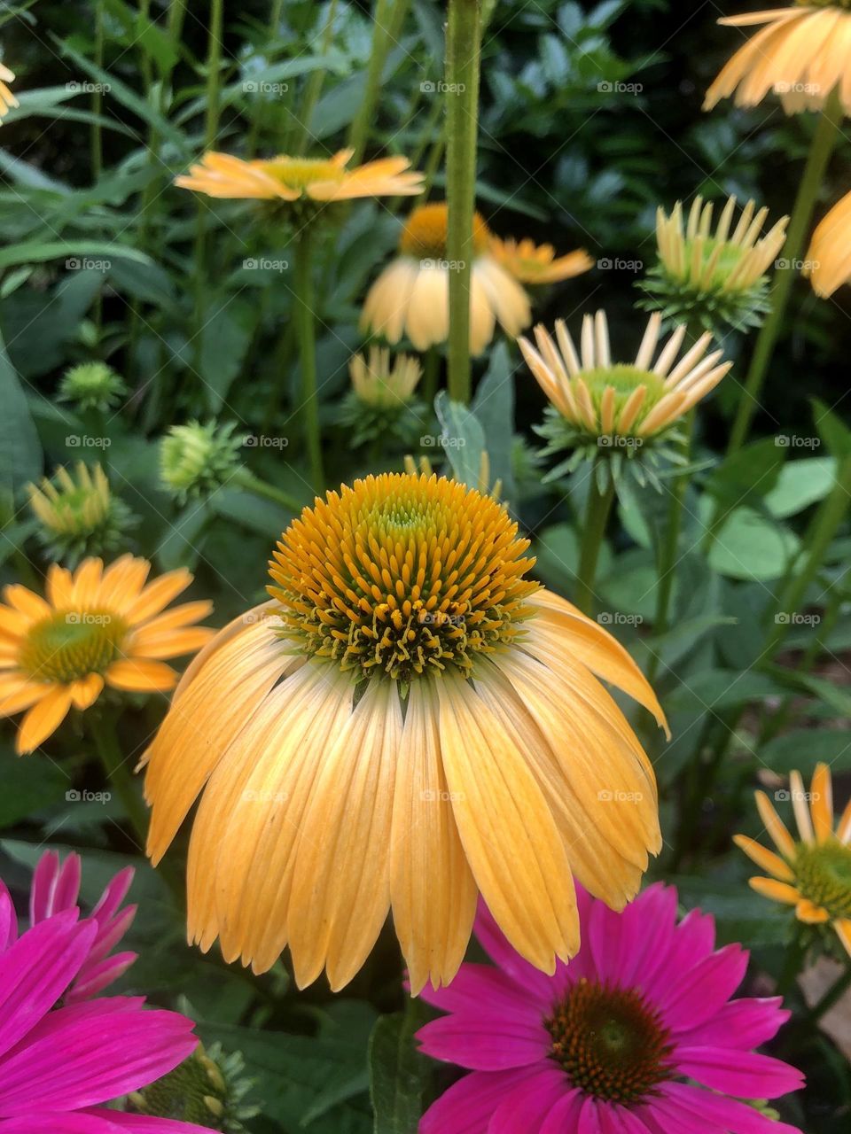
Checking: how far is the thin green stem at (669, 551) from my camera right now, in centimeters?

27.3 cm

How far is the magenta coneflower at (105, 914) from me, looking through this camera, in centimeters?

20.9 cm

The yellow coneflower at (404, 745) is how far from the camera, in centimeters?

18.5 cm

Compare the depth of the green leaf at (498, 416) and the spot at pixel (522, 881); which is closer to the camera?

The spot at pixel (522, 881)

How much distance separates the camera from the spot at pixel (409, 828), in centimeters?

17.8 cm

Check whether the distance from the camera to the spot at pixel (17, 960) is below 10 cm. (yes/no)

No

